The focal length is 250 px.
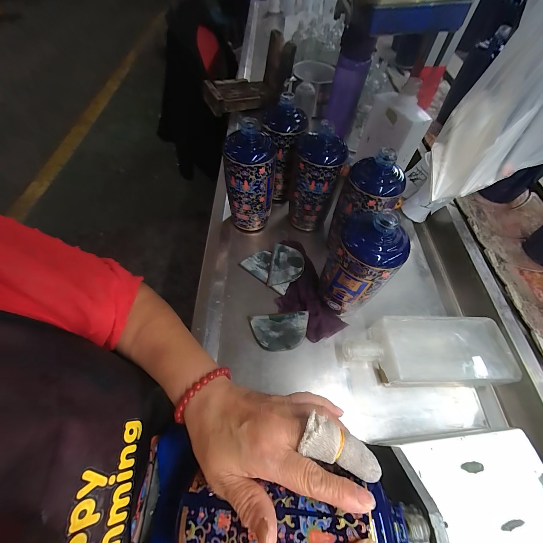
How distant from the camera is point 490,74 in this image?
26.5cm

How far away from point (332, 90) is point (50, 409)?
0.818 m

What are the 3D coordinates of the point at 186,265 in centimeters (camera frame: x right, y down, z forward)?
(-39.9, -2.7, 117.0)

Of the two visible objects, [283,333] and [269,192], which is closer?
[283,333]

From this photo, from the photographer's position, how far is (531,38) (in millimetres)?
236

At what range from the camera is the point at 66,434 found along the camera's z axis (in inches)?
7.26

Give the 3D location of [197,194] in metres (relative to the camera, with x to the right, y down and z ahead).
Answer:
(-0.490, -0.504, 1.645)

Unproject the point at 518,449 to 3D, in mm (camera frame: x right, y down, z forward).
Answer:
(283, 204, 286)

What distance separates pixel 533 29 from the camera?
0.773 feet

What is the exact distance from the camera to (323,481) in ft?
0.594

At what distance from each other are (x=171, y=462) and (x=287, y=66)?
2.931 feet

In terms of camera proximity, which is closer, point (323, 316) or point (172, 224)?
point (323, 316)

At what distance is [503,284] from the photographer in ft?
1.374

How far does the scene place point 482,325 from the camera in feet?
1.201

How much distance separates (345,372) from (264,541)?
239 millimetres

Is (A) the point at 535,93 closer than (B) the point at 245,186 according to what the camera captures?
Yes

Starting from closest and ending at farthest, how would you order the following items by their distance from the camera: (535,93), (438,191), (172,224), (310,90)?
(535,93) → (438,191) → (310,90) → (172,224)

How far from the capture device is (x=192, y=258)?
1187mm

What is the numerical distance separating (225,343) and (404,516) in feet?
0.864

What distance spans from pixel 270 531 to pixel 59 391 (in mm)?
178

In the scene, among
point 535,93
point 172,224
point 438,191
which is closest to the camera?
point 535,93

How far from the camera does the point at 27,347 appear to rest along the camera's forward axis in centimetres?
18.4

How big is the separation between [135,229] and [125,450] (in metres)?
1.296
